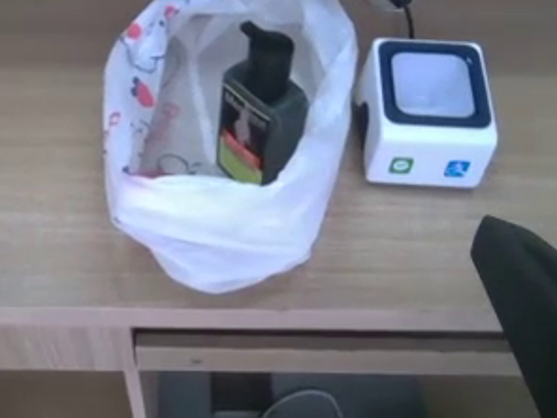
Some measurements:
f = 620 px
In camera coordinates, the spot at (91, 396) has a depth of 39.0 inches.
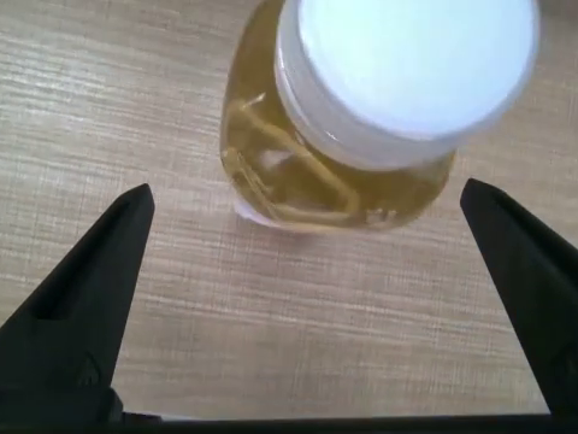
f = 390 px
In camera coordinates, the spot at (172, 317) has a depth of 8.9 inches.
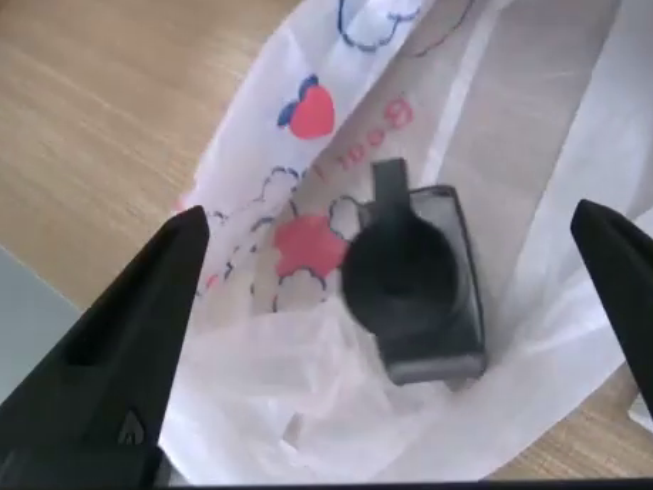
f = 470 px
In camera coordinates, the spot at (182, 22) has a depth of 12.8 inches.
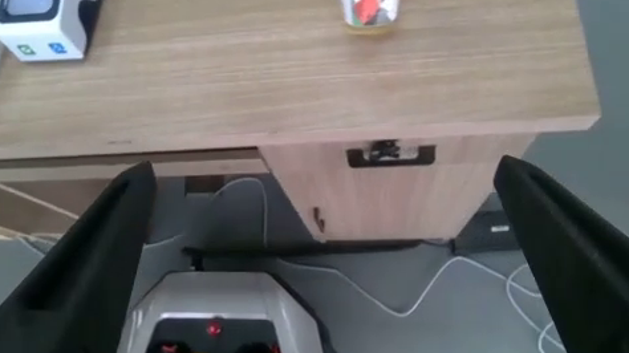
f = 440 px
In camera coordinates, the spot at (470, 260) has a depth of 45.0 inches.
